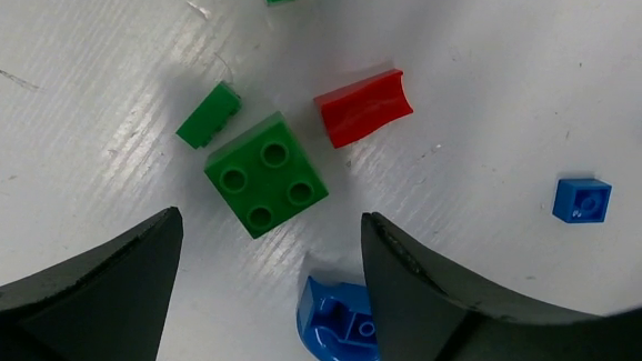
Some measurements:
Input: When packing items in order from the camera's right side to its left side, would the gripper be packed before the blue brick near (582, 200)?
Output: no
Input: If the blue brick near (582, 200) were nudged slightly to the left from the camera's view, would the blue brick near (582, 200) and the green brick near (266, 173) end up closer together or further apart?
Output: closer together
